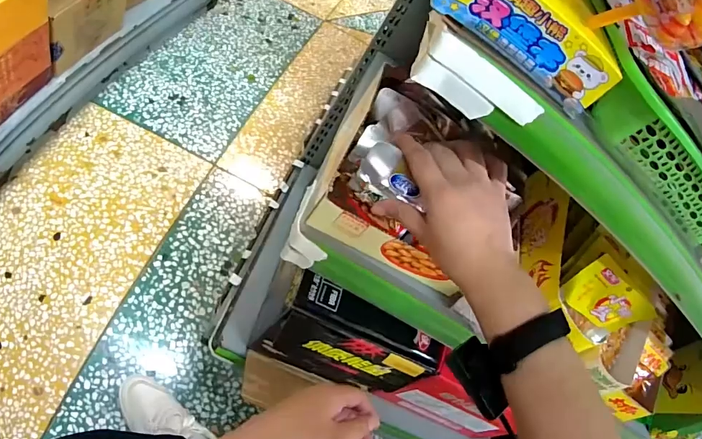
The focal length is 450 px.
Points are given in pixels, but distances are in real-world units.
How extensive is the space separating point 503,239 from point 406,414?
0.509 metres

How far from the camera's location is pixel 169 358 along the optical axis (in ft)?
2.463

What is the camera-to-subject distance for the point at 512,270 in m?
0.336

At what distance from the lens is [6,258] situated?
0.672 m

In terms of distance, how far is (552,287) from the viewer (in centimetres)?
45.3

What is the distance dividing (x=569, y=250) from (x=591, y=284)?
0.048m

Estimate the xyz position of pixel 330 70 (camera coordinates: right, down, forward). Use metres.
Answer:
(-0.048, -0.455, 1.309)

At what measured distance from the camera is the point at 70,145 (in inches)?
33.26

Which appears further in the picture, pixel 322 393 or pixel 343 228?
pixel 343 228

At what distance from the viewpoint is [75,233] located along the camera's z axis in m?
0.768

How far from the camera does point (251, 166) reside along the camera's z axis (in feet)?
3.393

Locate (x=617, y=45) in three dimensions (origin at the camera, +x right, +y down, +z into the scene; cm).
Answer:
(18.7, -12.0, 24.6)

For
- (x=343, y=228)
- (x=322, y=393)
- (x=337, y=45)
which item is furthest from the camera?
(x=337, y=45)

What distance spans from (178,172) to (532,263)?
76.1 centimetres

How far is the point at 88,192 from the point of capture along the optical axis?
0.817 meters

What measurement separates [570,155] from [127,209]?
2.737 ft

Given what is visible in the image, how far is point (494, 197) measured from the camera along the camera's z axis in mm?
365

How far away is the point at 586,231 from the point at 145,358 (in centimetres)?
74.7

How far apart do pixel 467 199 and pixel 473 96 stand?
0.099m

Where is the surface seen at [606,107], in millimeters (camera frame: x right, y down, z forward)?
(174, -76, 255)

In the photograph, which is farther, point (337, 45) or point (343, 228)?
point (337, 45)

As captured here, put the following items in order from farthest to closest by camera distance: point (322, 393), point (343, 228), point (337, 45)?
point (337, 45) > point (343, 228) > point (322, 393)
